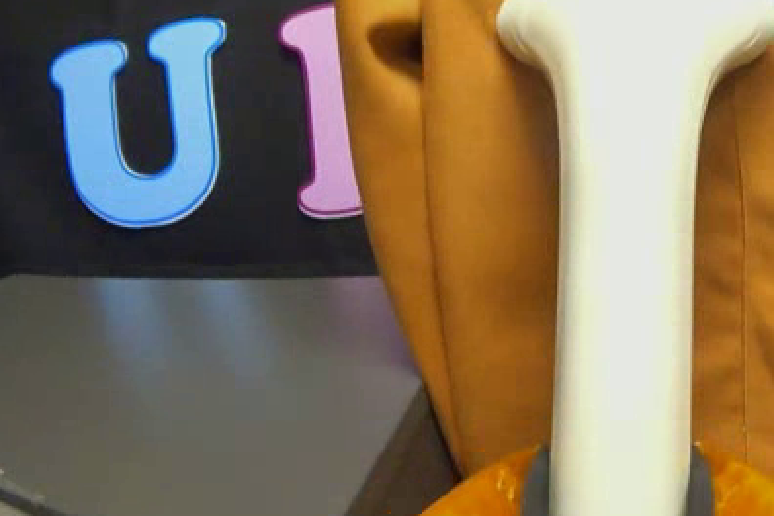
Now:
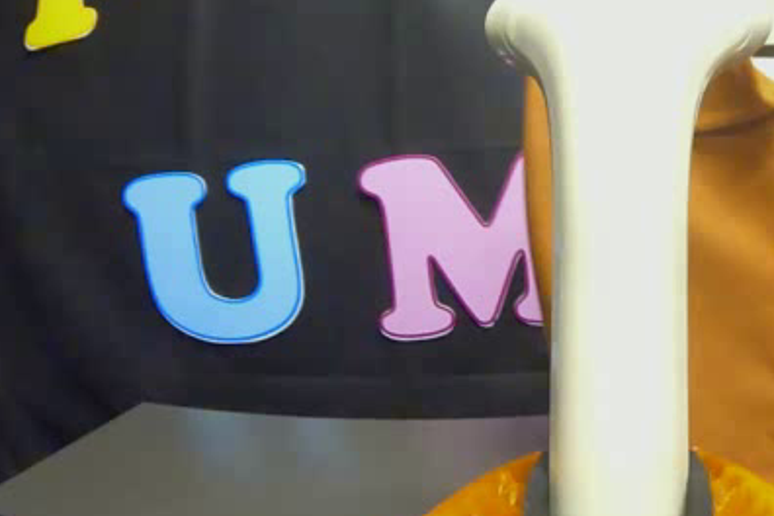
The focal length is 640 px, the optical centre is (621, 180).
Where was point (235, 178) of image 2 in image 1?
[156, 41]
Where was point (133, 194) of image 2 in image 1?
[59, 68]
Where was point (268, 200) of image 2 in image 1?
[187, 61]
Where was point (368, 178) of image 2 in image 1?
[290, 31]
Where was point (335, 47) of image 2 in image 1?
out of view
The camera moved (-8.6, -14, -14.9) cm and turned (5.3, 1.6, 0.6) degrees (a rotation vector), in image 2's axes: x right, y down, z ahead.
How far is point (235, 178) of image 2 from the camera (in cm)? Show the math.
Same point in image 1: (156, 41)
Lens distortion: too large to triangulate
Depth by eye ≈ 85.6 cm
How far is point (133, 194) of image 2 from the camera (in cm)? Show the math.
Same point in image 1: (59, 68)
Lens distortion: too large to triangulate
Depth by eye ≈ 80.6 cm
